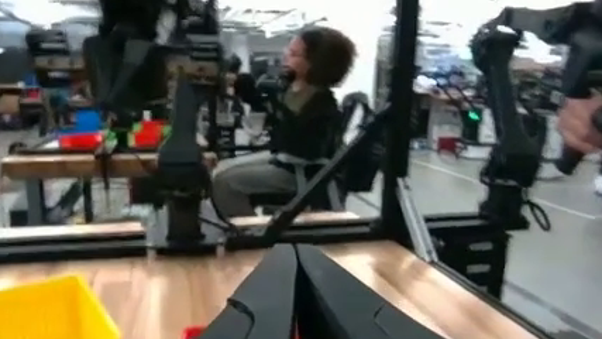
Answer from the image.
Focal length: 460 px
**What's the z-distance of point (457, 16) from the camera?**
15.7 ft

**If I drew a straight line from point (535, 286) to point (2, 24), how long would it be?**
16.7 ft

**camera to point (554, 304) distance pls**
8.2 ft

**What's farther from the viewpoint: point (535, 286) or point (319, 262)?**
point (535, 286)

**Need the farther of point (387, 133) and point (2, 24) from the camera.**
point (2, 24)

